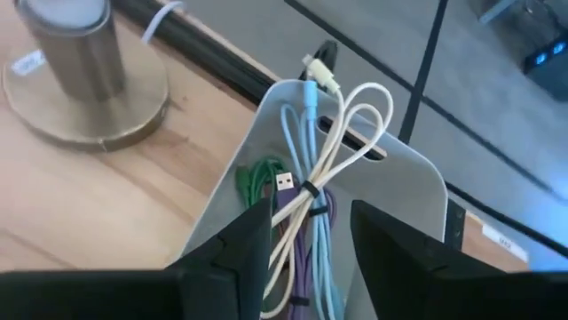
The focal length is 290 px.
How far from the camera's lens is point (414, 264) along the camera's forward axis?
0.064 meters

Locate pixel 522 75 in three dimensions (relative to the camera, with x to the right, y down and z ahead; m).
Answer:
(2.075, -0.757, 2.493)

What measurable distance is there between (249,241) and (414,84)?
6.649 feet

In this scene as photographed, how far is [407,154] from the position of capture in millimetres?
202

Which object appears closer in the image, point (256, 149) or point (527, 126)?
point (256, 149)

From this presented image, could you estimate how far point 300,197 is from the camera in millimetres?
176

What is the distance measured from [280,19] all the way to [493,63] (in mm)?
1924

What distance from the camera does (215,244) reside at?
6.9cm

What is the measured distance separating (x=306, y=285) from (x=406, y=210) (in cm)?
9.3

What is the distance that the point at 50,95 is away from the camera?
0.184 meters

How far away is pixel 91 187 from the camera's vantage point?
18.8 centimetres

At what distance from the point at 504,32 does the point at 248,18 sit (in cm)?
257.3

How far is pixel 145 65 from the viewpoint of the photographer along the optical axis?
0.709 feet

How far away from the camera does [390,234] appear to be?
0.075 metres

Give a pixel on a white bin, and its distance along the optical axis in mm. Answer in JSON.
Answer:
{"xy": [390, 179], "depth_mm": 217}

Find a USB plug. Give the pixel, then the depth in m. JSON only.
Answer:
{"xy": [285, 182], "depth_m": 0.208}

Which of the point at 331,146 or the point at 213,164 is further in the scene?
the point at 213,164

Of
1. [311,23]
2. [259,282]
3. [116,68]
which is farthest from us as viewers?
[311,23]

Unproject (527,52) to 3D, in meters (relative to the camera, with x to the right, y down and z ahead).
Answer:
(2.301, -1.031, 2.706)
